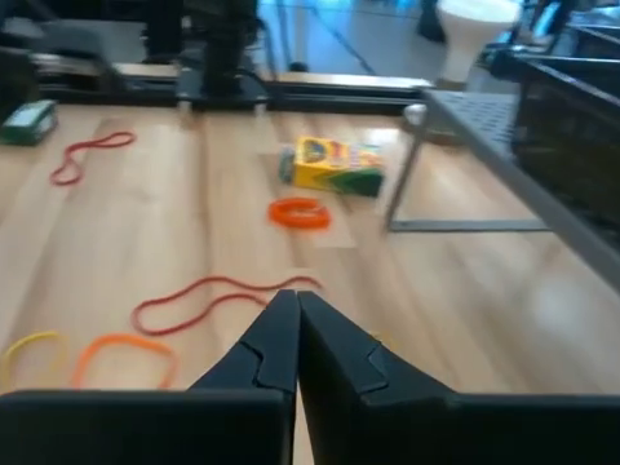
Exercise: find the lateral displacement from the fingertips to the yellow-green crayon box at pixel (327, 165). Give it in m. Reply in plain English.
Lining my fingers up with the yellow-green crayon box at pixel (327, 165) takes a sideways move of 0.058 m to the right.

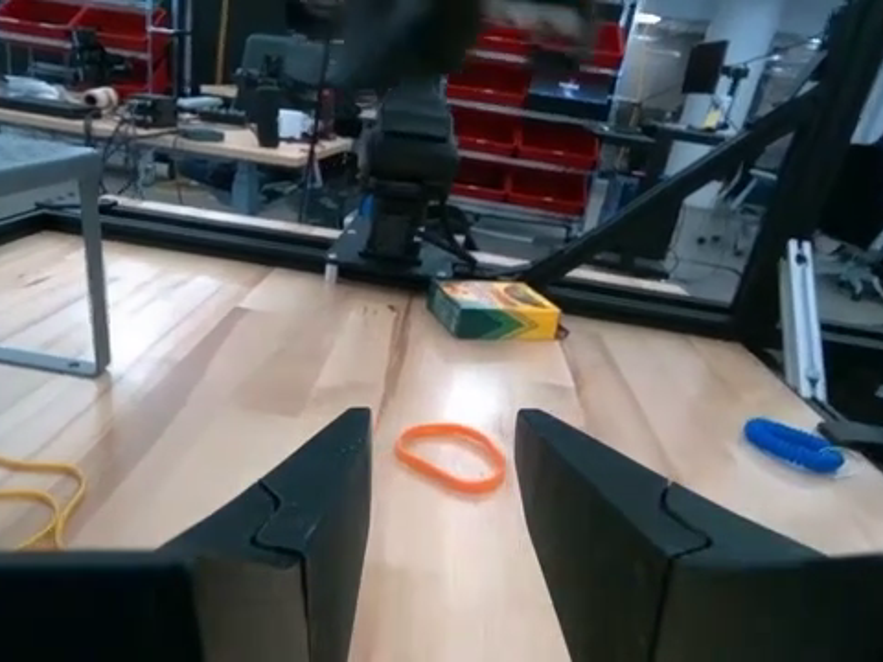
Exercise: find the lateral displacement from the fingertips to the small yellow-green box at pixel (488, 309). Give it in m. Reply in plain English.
Lining my fingers up with the small yellow-green box at pixel (488, 309) takes a sideways move of 0.068 m to the right.

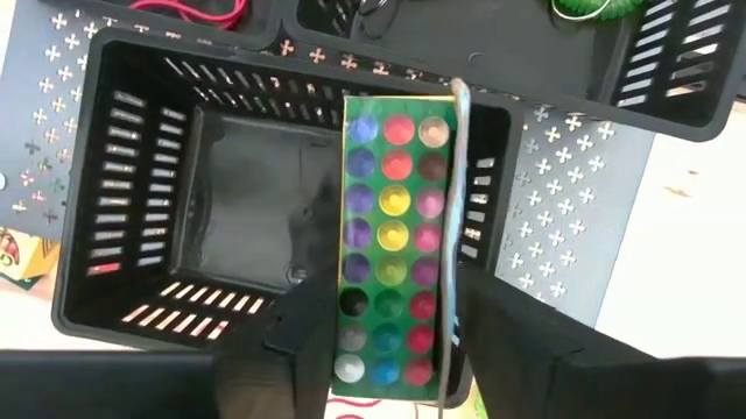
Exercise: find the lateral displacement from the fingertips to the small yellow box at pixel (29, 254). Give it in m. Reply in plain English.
Lining my fingers up with the small yellow box at pixel (29, 254) takes a sideways move of 0.291 m to the left.

